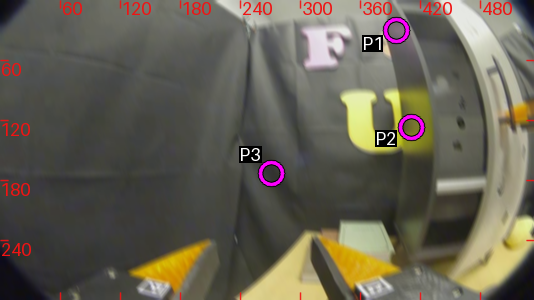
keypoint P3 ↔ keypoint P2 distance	69.0 cm
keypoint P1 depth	46.5 cm
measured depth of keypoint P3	100.6 cm
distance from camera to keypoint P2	52.7 cm
